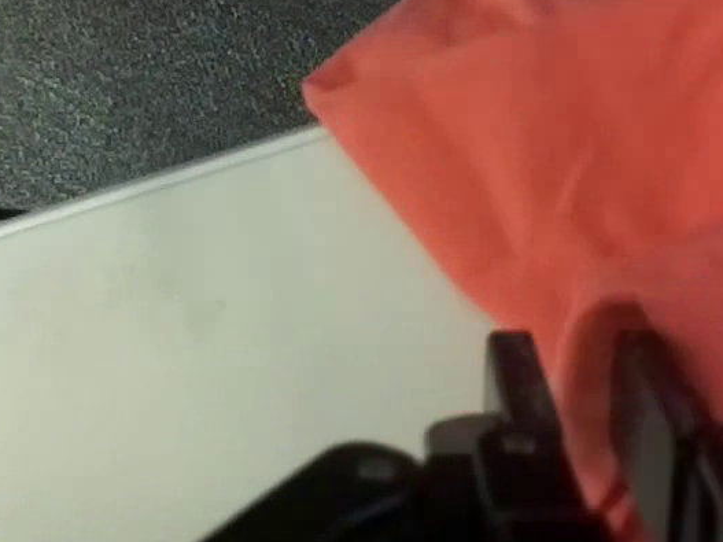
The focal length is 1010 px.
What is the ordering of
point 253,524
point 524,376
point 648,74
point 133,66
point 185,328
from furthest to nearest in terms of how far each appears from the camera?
1. point 133,66
2. point 185,328
3. point 648,74
4. point 524,376
5. point 253,524

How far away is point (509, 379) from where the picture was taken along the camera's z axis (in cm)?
14.7

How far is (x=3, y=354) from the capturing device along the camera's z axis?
0.293 m

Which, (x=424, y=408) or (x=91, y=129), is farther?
(x=91, y=129)

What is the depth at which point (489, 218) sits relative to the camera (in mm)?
224

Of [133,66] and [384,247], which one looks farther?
[133,66]

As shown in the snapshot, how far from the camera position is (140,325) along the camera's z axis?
0.277 meters

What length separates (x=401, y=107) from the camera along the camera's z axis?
221mm

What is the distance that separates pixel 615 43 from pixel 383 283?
82 millimetres

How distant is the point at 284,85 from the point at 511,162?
87.9 cm

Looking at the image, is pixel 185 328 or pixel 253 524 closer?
pixel 253 524

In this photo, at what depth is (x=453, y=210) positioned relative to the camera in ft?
0.740

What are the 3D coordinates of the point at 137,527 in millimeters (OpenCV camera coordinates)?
(-66, 76, 299)

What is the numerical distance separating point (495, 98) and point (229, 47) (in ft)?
2.953

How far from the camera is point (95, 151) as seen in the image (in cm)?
115.8

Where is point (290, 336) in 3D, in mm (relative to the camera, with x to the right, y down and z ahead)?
(-19, 17, 265)

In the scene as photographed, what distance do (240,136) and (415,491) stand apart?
3.303 ft

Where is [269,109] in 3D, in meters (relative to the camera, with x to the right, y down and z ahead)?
(-0.099, -0.175, 1.085)

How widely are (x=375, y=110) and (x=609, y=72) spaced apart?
0.167ft

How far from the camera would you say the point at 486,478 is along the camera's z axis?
4.70 inches

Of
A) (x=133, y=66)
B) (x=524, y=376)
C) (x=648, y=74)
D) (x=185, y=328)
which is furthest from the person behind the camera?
(x=133, y=66)

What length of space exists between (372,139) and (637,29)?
0.061m

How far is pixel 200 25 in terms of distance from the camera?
1.079 m
